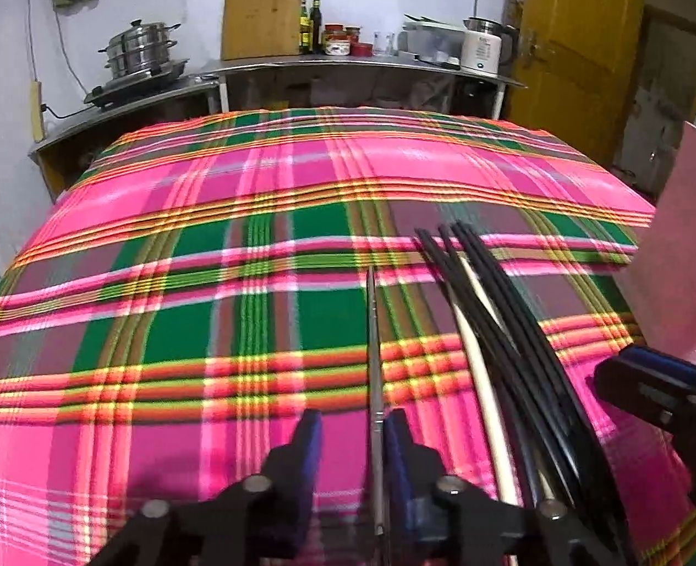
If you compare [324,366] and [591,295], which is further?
[591,295]

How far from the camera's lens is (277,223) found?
21.1 cm

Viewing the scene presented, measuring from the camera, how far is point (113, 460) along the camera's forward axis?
100 mm

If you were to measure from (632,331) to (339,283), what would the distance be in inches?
7.57

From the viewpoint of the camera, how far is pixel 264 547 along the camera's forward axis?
0.059m

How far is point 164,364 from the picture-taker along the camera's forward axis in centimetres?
13.5

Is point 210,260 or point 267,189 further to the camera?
point 267,189

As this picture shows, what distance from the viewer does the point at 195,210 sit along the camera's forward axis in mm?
228

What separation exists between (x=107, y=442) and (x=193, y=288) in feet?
0.305

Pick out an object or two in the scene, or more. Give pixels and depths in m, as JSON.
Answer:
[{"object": "thin metal utensil", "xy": [372, 350], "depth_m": 0.146}]

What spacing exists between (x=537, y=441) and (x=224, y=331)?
14.7 centimetres

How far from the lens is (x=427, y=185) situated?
0.828 ft

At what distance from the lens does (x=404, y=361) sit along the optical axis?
14.3 centimetres

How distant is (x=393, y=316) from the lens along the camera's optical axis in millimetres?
161

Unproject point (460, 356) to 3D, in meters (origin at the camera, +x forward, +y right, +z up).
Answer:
(0.145, 0.051, -0.032)

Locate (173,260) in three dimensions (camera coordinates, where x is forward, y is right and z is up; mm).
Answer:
(187, -106, 17)

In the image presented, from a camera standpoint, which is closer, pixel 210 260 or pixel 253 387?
pixel 253 387

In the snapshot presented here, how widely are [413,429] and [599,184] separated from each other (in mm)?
416
